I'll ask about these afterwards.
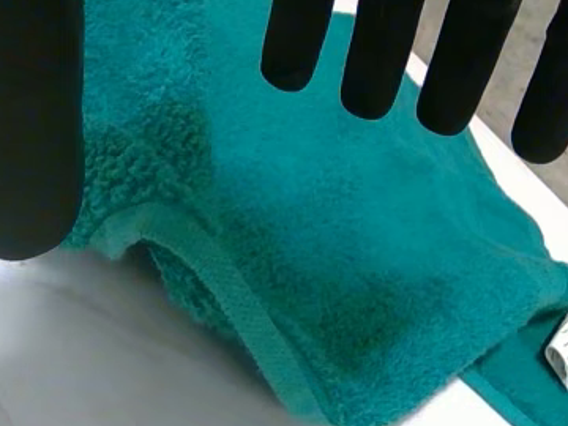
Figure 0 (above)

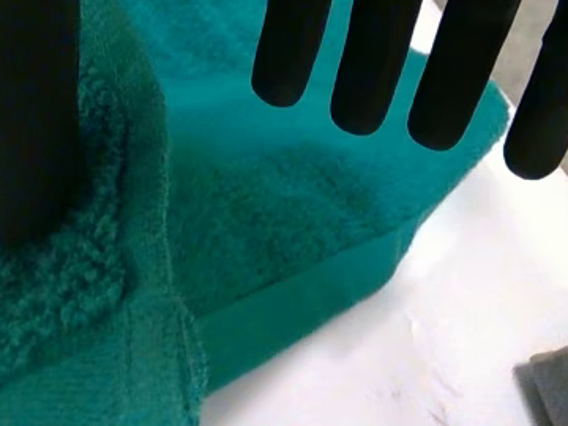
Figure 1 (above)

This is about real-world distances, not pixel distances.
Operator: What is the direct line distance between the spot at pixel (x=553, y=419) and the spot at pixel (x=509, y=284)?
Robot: 82 millimetres
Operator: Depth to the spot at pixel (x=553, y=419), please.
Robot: 253 millimetres
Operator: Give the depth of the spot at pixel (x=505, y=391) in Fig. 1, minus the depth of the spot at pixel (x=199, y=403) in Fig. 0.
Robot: 100 millimetres
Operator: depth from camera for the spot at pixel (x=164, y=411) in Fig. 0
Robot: 150 millimetres
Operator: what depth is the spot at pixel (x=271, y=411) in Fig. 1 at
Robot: 179 millimetres
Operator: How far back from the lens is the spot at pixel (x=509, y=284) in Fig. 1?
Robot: 319 millimetres
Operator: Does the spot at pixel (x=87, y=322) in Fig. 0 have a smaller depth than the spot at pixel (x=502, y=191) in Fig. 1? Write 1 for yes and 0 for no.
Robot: 1
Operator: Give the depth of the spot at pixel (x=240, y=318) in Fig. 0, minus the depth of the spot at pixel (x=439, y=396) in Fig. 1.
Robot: -65 millimetres
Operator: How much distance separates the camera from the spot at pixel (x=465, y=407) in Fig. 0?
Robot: 215 millimetres
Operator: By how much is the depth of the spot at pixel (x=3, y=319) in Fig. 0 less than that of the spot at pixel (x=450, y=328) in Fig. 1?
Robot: 113 millimetres
